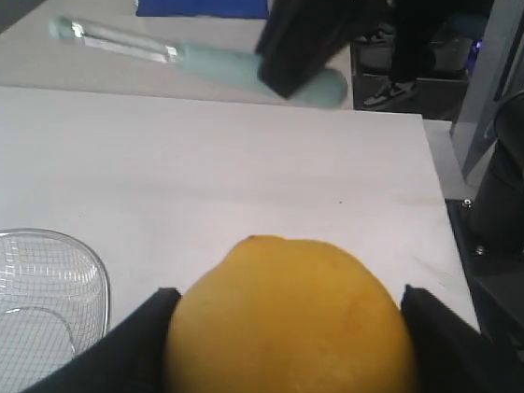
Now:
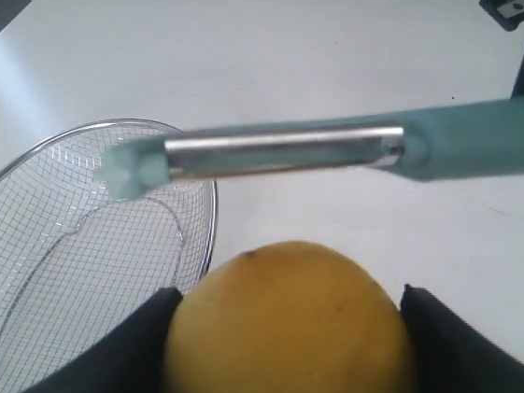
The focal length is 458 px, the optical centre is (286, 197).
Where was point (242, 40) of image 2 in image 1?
[151, 146]
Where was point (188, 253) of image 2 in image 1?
hidden
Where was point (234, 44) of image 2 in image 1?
[144, 149]
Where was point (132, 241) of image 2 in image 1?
[19, 355]
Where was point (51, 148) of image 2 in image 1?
out of view
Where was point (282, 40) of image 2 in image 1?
[190, 147]
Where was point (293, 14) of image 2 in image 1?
[201, 123]
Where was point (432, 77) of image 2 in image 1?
[323, 183]
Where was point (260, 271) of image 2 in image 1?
moved
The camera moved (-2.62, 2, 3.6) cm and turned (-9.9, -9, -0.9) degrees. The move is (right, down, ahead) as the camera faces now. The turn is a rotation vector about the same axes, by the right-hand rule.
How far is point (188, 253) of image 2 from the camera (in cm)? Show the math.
In image 1: hidden, so can't triangulate
Estimated depth ≈ 38.9 cm
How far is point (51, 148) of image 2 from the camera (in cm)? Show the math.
In image 1: out of view, so can't triangulate
Estimated depth ≈ 41.3 cm
